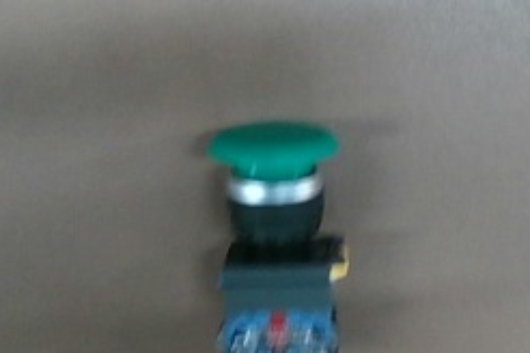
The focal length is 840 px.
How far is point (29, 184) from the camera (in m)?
0.271
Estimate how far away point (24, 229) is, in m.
0.275
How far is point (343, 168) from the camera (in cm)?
27.3
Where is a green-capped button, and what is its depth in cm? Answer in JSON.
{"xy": [274, 151], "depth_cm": 24.6}
